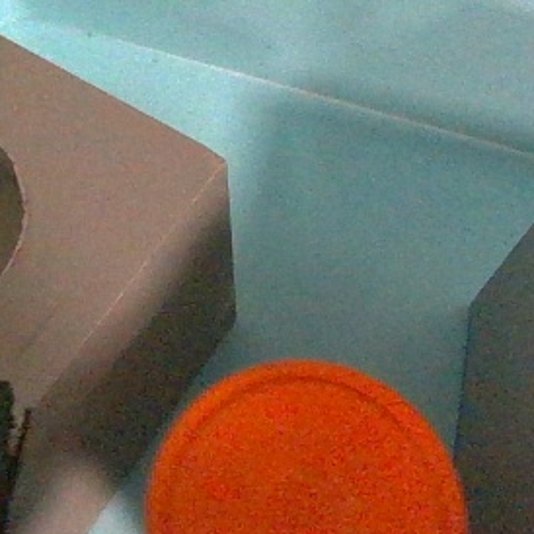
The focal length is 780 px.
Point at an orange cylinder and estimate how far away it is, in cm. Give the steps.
Position in the image: (306, 511)
Edges: (145, 515), (466, 515)
Size in pixels = 466 - 145 = 321 px
Actual size ~ 4.9 cm
Distance = focal length * actual size / size in pixels = 780 * 4.9 / 321 = 11.9 cm
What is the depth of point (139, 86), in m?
0.257
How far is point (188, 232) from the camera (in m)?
0.144
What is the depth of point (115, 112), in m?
0.150
